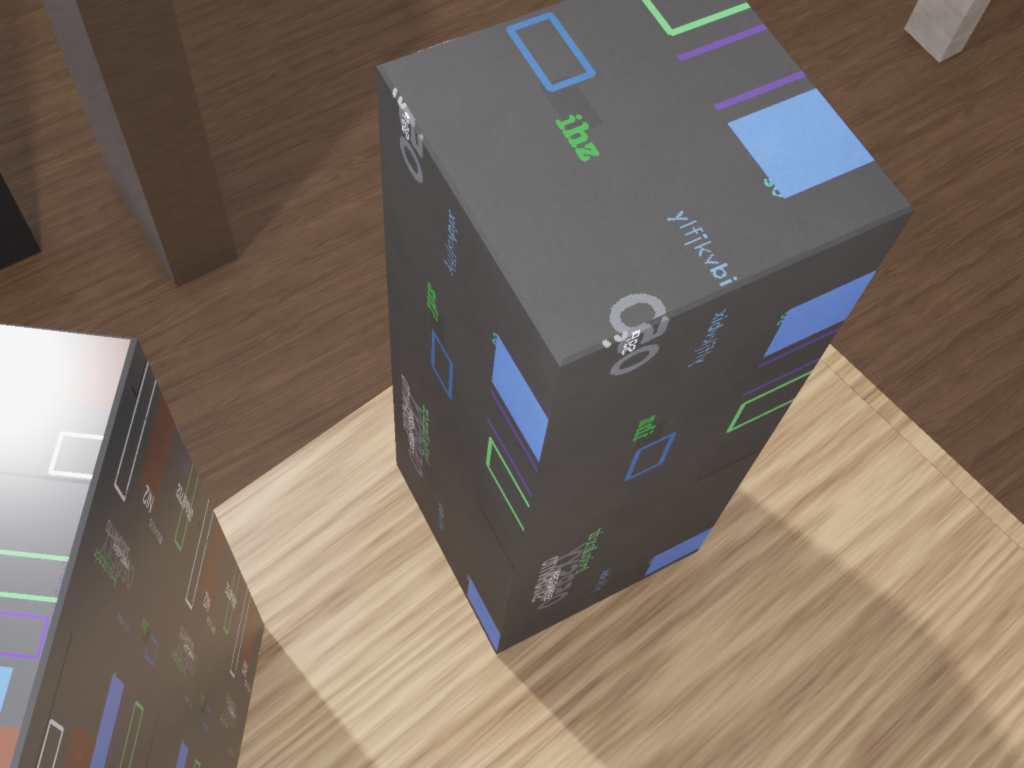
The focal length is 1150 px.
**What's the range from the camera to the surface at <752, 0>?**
About 2269 millimetres.

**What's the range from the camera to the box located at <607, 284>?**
About 194 millimetres.

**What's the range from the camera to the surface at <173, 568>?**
About 235 millimetres.

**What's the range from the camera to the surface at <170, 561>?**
About 232 millimetres.

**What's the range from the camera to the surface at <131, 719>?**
About 217 millimetres.

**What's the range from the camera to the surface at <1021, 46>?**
About 2262 millimetres.

